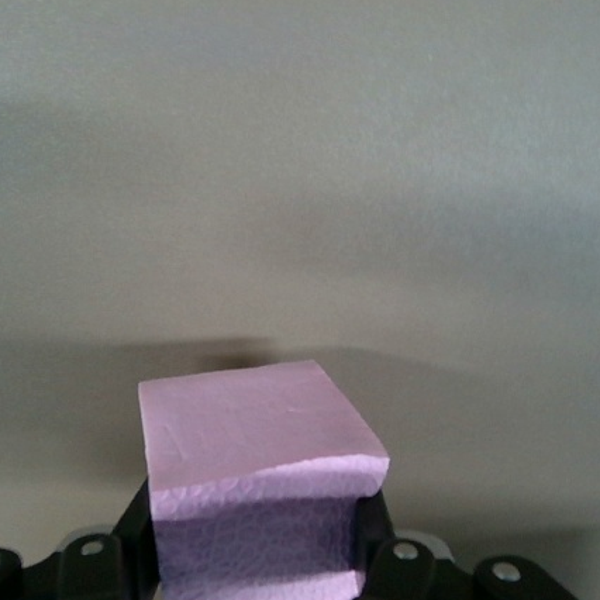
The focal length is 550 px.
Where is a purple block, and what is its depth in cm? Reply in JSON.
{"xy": [262, 459], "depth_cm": 12.9}
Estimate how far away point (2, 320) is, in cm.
20.2
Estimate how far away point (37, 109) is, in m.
0.183
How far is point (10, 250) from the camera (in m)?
0.195
